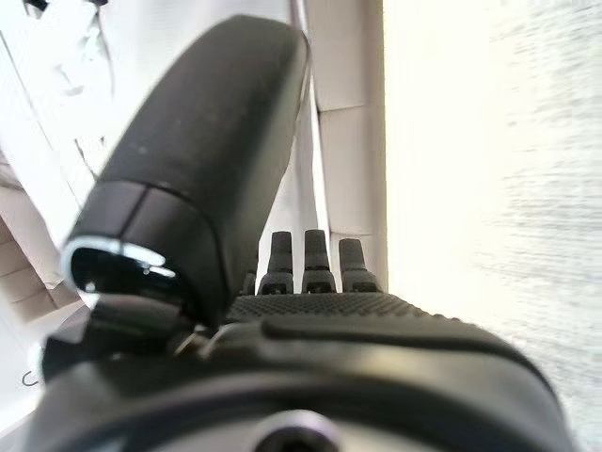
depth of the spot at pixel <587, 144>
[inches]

19.7 in

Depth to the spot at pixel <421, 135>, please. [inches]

25.7 in

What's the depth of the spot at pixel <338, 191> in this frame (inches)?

21.4 in

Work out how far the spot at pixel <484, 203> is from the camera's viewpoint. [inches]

25.1 in

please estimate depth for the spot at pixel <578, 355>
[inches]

25.7 in

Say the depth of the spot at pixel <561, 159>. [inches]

21.0 in

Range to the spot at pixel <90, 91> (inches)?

16.7 in

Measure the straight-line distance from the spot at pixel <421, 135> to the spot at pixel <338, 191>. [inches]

10.9 in

